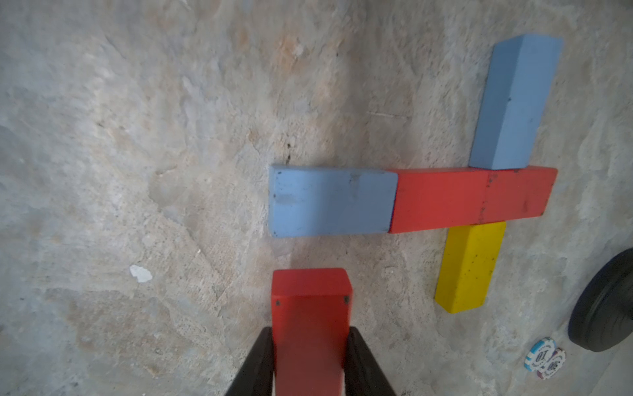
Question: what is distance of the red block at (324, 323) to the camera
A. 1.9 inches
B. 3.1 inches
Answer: B

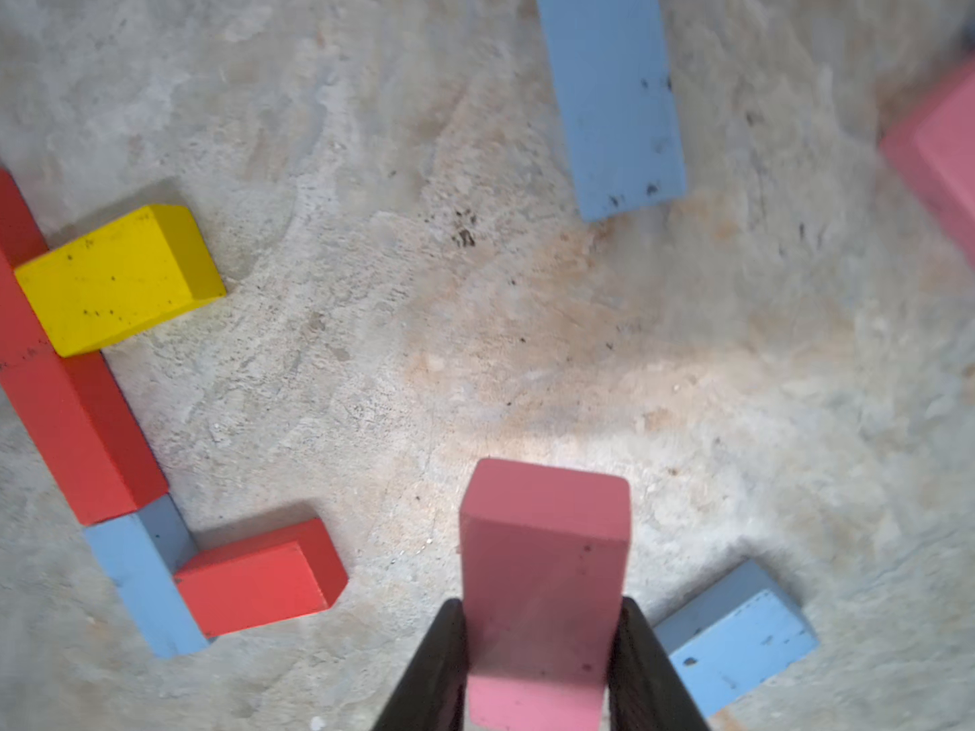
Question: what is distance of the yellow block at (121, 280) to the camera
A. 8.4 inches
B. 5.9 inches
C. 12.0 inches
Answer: B

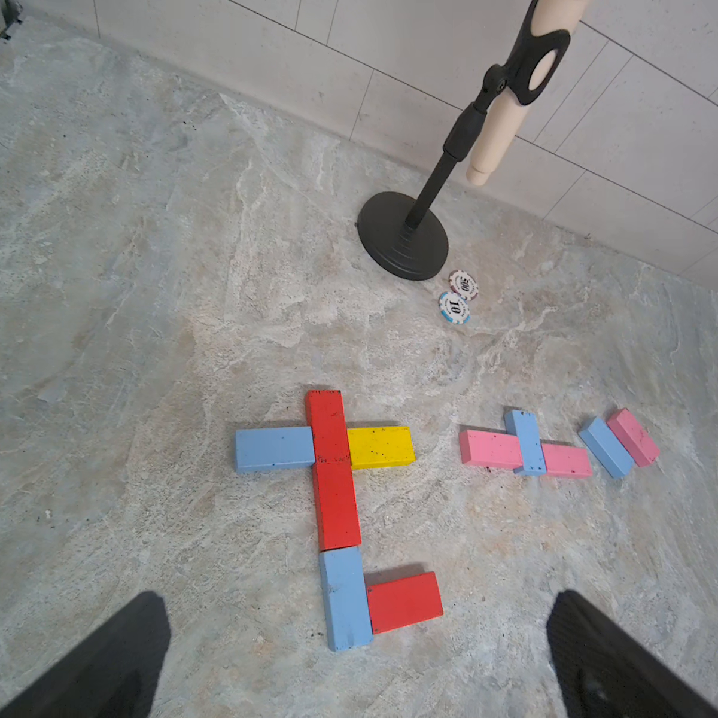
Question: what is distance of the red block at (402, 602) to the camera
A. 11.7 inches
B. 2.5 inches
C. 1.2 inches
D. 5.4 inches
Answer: A

